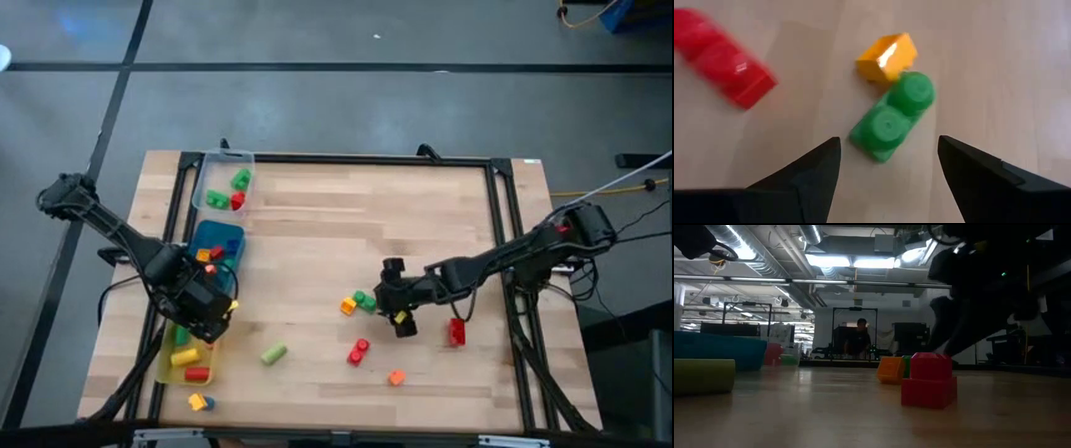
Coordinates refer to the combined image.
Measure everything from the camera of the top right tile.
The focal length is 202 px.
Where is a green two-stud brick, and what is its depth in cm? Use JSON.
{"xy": [890, 117], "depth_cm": 12.0}
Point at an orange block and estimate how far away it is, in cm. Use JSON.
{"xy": [886, 57], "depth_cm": 13.5}
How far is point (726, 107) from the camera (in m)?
0.14
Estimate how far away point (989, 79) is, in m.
0.18
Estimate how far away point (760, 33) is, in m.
0.16
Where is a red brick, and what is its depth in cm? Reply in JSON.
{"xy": [724, 62], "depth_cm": 11.6}
